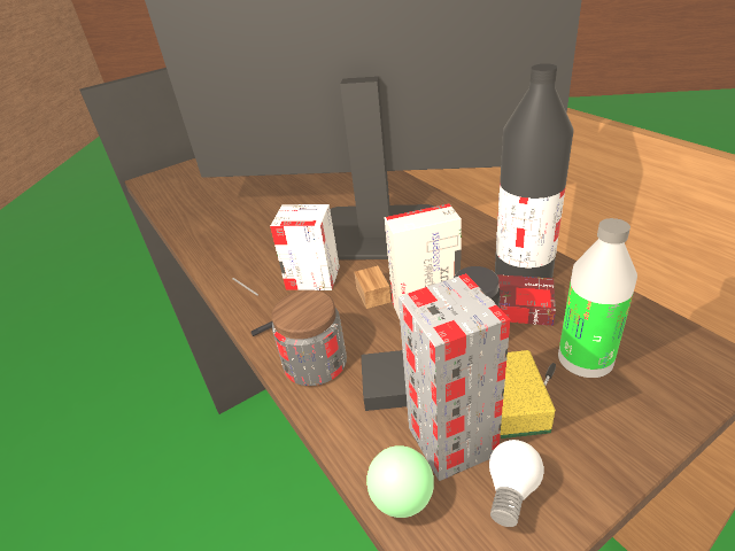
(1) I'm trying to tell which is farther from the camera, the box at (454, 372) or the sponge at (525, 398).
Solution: the sponge
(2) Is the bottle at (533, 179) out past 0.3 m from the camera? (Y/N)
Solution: Y
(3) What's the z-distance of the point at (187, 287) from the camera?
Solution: 1.47 m
